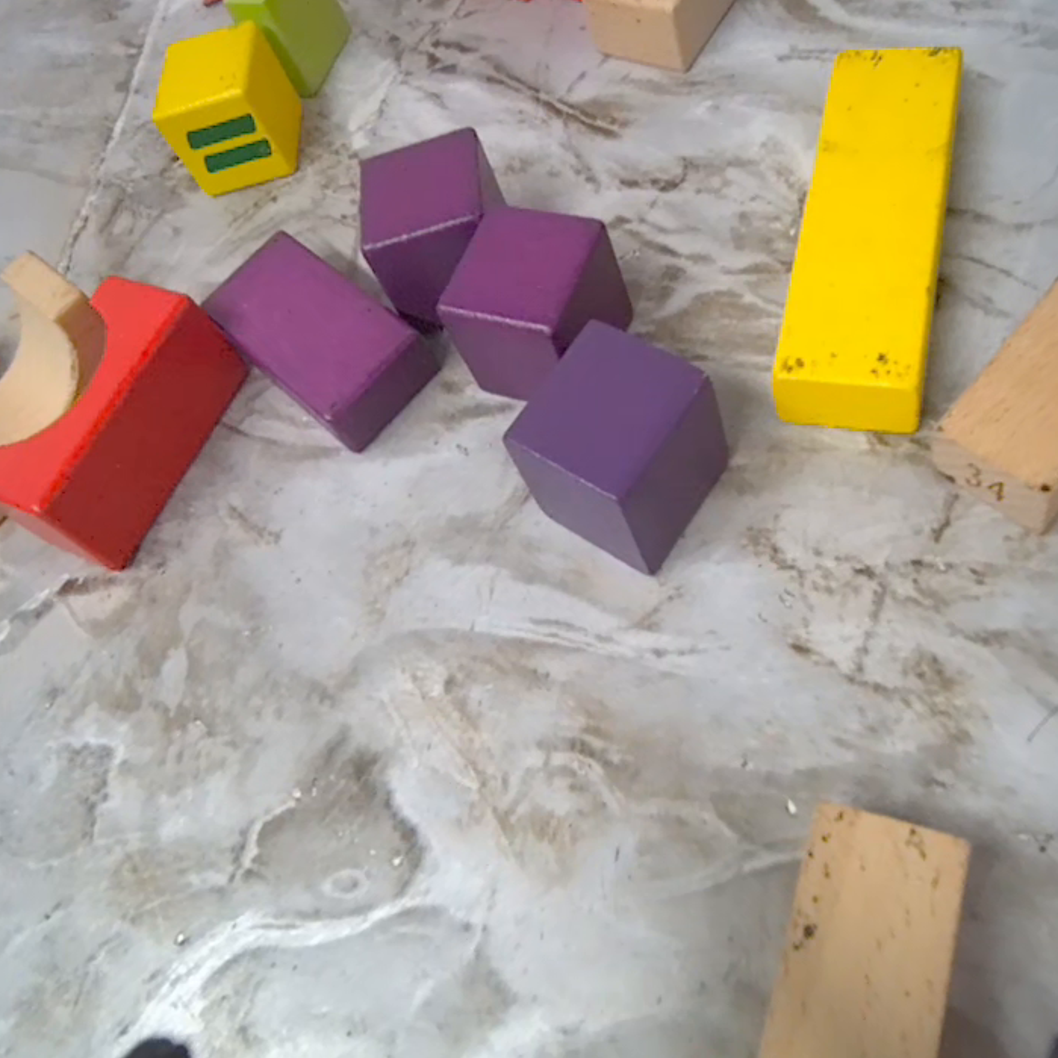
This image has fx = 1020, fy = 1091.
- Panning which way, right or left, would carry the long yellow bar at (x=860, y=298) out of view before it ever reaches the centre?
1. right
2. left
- 2. left
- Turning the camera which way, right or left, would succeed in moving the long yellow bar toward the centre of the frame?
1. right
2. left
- 1. right
